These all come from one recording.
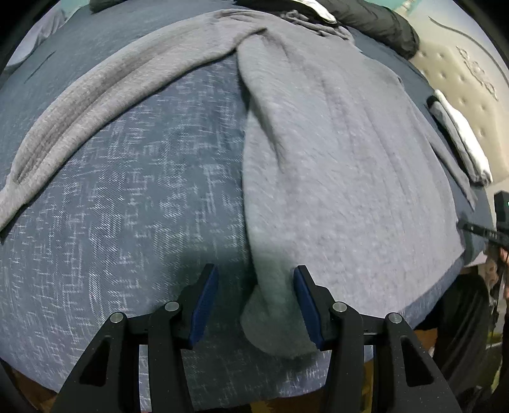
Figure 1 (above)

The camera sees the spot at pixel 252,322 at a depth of 0.120 m.
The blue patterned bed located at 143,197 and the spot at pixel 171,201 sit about 0.023 m from each other.
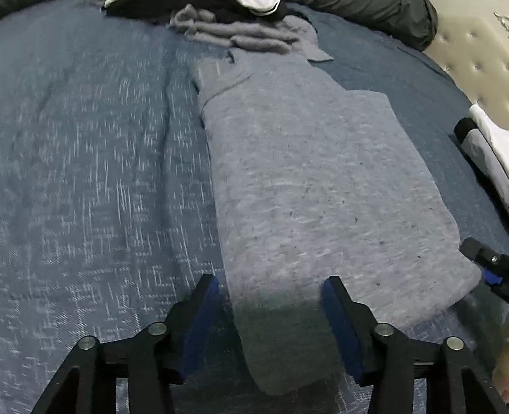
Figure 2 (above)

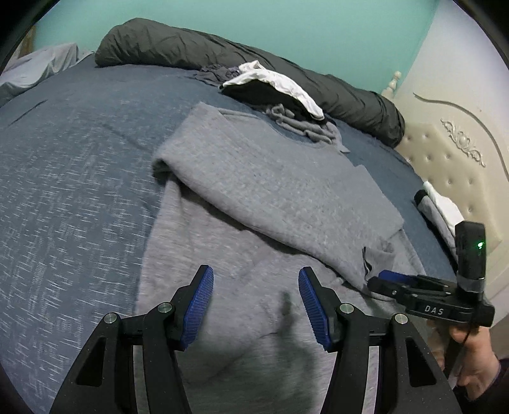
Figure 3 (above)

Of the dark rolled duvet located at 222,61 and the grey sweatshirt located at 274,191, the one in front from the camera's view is the grey sweatshirt.
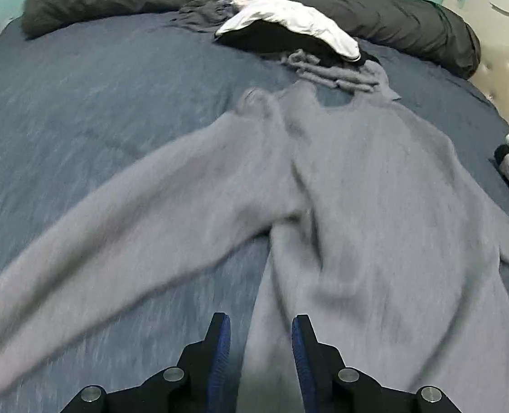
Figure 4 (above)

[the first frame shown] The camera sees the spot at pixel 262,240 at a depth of 0.129 m.
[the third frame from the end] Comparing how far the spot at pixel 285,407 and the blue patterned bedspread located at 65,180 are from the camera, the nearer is the spot at pixel 285,407.
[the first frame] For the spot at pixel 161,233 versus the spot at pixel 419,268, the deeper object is the spot at pixel 419,268.
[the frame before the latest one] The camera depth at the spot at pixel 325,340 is 0.065 m.
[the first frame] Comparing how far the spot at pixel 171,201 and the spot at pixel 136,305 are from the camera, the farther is the spot at pixel 171,201.
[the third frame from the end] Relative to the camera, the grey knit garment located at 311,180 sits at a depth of 0.172 m.
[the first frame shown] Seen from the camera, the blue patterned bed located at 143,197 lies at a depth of 0.130 m.
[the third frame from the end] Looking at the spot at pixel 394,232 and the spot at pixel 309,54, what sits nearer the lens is the spot at pixel 394,232.
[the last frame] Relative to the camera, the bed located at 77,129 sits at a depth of 0.331 m.
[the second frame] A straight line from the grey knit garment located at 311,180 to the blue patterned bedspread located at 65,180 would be 0.190 m long.
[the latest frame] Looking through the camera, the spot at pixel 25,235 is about 0.227 m away.
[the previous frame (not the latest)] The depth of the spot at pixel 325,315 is 0.073 m.
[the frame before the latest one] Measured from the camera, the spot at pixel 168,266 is 0.147 m away.
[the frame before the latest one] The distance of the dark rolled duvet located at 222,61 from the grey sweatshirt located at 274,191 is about 0.727 m.
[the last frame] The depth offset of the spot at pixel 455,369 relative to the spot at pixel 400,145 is -0.182 m.
